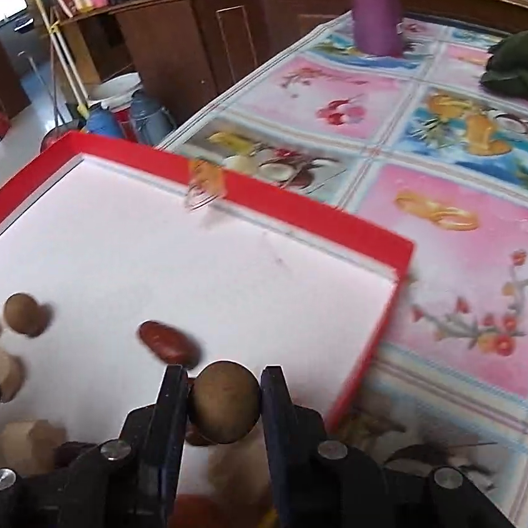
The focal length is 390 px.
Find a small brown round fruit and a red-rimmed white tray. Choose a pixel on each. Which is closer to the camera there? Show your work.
Small brown round fruit: pixel (226, 391), depth ≈ 10.8 cm
Red-rimmed white tray: pixel (271, 275), depth ≈ 19.2 cm
Compare the depths: 10.8 < 19.2
Answer: small brown round fruit
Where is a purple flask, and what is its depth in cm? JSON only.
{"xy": [382, 30], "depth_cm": 33.9}
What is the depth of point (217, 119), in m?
0.298
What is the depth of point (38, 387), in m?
0.171
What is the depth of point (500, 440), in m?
0.118
